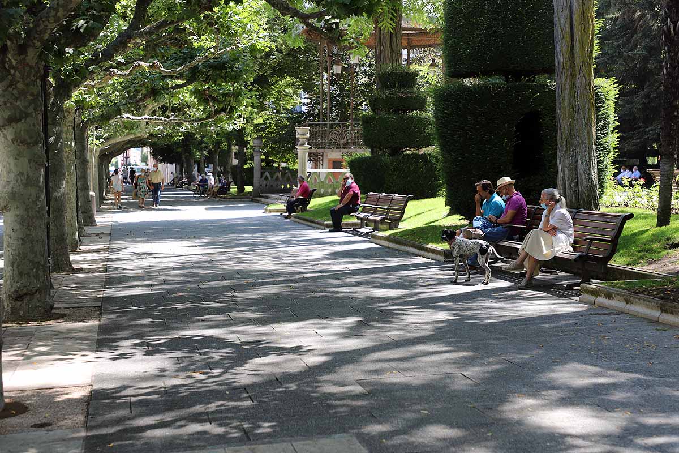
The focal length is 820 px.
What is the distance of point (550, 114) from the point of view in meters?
16.5

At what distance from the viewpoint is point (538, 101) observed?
1645cm

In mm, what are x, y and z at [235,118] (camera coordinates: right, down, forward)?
(-3789, -3932, 29797)

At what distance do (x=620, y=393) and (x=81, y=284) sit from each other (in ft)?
27.7

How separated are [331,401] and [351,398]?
0.51 ft

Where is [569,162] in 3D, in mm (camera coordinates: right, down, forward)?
(3966, -1107, 14156)

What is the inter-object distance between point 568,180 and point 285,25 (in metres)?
24.0

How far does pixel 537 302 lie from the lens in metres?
9.88

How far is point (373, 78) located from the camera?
162 ft

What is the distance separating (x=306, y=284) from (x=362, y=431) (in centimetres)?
670

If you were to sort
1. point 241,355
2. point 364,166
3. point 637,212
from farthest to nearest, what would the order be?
point 364,166 → point 637,212 → point 241,355

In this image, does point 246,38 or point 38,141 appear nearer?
point 38,141

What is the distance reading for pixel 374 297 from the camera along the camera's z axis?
10.4 m

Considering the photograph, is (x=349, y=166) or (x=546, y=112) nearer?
(x=546, y=112)

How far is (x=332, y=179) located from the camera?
35.8 meters

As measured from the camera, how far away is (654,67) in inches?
1522

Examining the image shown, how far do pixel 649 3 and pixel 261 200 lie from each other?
21009 mm

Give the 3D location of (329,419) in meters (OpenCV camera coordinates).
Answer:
(-0.07, 1.24, 5.27)

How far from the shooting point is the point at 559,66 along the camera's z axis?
46.7 ft

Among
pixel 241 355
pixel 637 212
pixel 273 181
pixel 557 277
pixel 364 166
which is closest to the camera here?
pixel 241 355

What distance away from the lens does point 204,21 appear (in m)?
15.4

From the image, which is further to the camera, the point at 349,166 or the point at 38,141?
the point at 349,166

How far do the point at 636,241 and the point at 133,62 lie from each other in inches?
390
